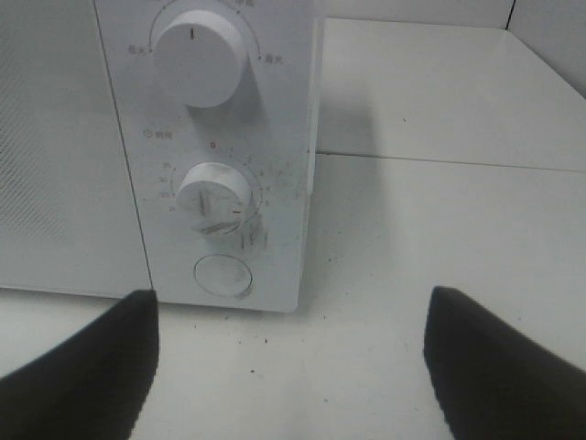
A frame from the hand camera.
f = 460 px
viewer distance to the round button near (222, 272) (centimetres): 28
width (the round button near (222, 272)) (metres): 0.04
